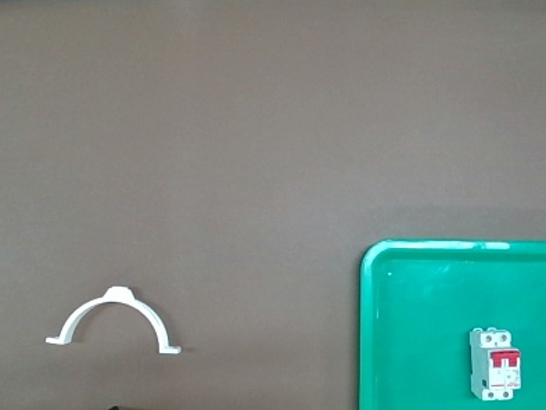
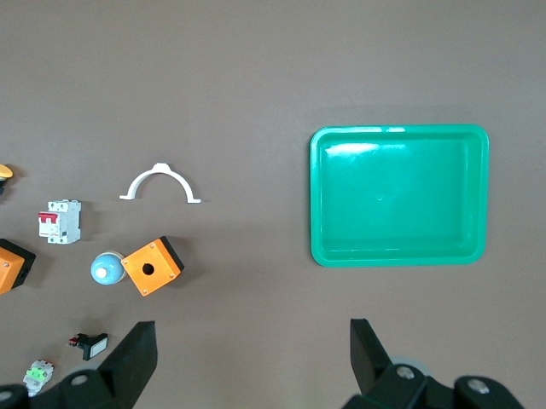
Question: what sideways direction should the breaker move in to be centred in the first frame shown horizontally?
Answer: Left.

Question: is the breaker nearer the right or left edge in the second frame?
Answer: Left.

